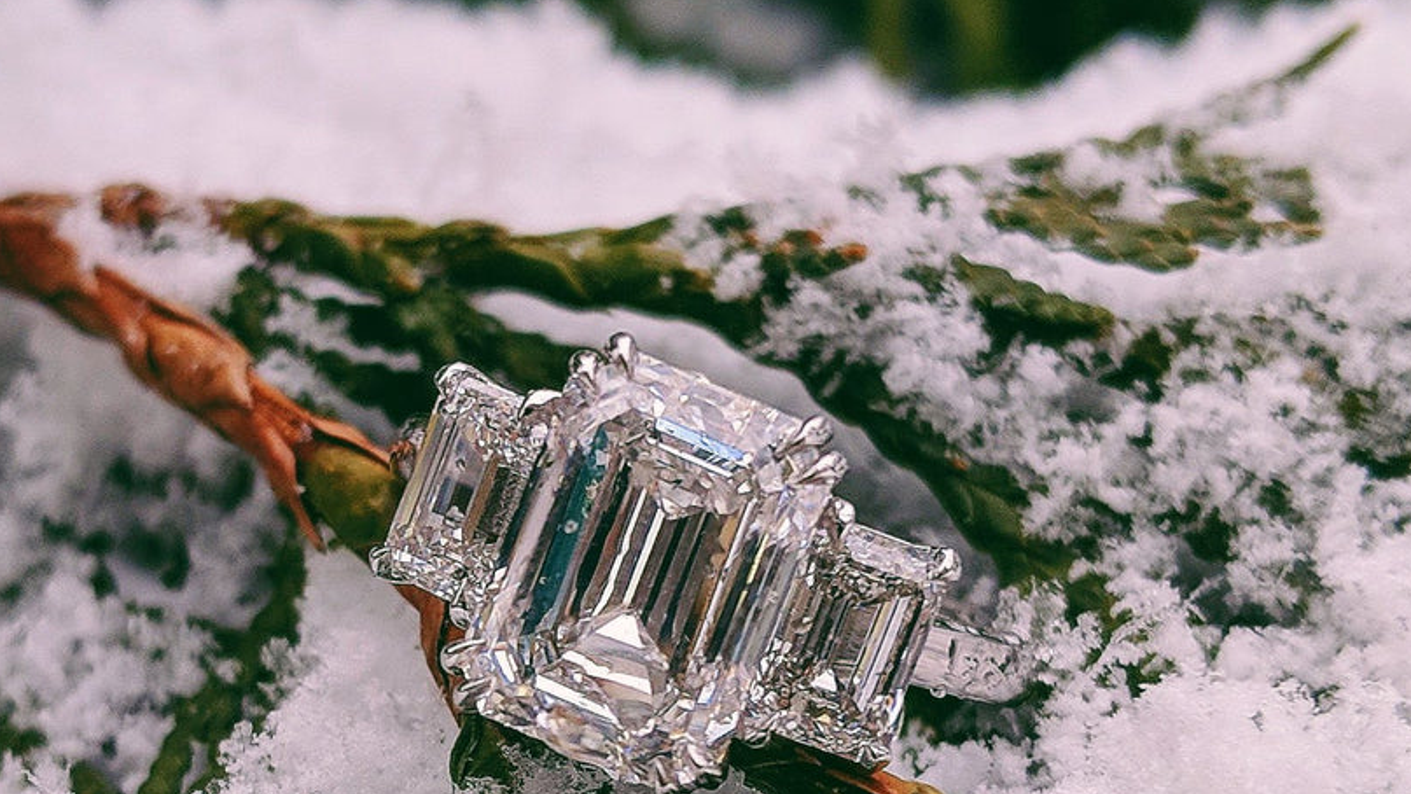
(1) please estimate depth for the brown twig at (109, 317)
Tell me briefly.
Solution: The depth is 2.4 in.
